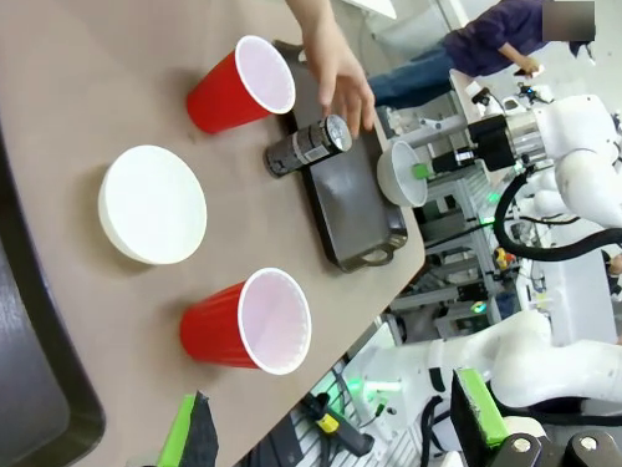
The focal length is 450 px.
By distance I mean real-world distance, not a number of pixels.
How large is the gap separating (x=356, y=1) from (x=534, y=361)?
982 millimetres

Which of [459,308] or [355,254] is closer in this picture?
[355,254]

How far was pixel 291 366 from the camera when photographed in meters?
0.402

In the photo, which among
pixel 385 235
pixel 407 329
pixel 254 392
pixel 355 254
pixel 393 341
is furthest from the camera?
pixel 407 329

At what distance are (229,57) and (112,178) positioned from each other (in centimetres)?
19.0

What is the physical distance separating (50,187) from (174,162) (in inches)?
4.83

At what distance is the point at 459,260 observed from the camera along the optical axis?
2743 millimetres

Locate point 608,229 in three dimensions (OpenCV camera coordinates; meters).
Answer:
(0.444, -0.003, 0.571)

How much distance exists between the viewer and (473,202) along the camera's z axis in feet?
7.487

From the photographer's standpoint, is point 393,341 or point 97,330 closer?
point 97,330

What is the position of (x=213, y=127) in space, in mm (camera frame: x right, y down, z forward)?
(-116, -126, 520)

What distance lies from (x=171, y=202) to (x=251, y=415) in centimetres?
25.6

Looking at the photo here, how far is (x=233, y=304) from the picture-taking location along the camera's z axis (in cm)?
38.1

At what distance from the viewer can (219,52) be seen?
0.588 metres

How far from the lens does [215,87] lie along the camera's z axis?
475 millimetres

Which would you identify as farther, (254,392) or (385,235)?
(385,235)

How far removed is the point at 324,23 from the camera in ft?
1.699

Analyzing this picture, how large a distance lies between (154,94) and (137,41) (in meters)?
0.071

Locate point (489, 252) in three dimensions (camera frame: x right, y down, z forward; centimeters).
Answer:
(95.9, 10.4, 229.9)

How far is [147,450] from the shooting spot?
1.214 feet

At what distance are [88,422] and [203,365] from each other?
15.3 centimetres

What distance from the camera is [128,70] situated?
0.455 metres

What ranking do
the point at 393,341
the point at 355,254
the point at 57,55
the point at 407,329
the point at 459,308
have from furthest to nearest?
the point at 407,329 > the point at 459,308 > the point at 393,341 > the point at 355,254 > the point at 57,55
